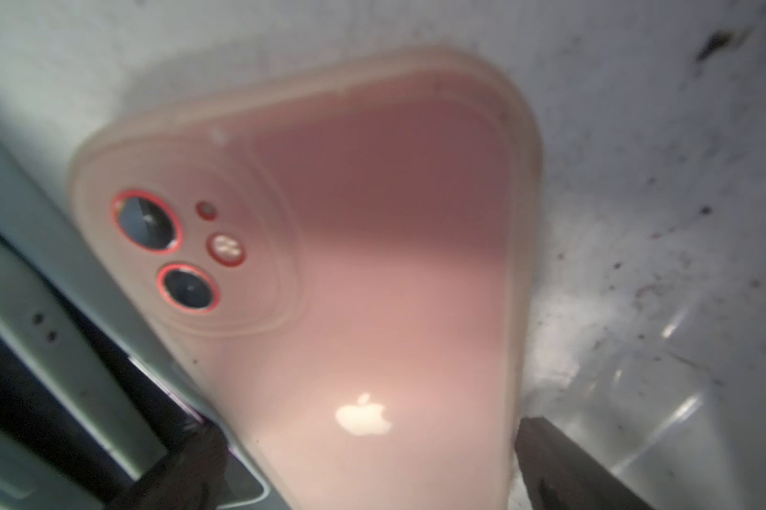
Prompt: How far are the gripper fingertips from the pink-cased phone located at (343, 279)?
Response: 59 mm

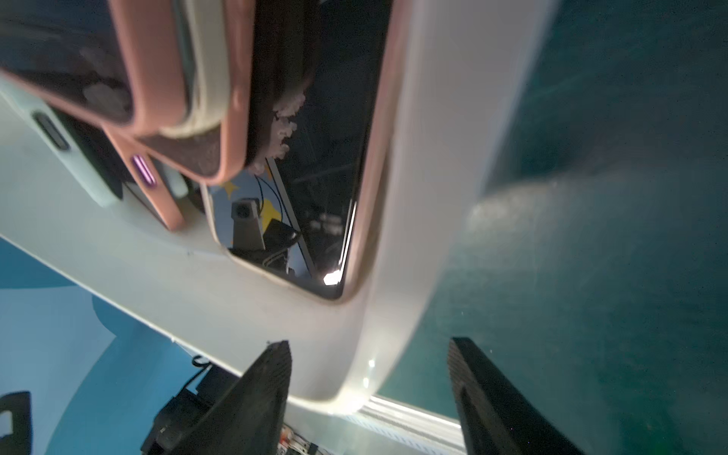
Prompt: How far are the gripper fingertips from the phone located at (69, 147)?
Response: 188 mm

